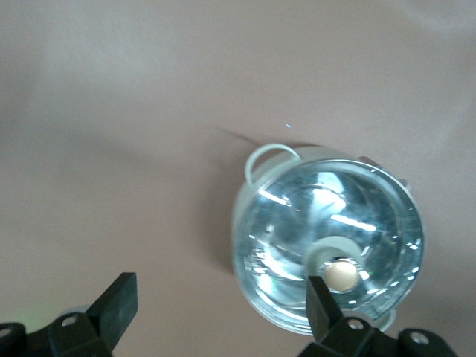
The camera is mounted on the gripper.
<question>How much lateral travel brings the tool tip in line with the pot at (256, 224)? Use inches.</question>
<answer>That's 1.2 in to the right.</answer>
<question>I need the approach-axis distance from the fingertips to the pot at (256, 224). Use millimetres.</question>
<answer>It's 214 mm.</answer>
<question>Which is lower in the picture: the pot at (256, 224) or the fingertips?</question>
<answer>The fingertips are lower in the picture.</answer>
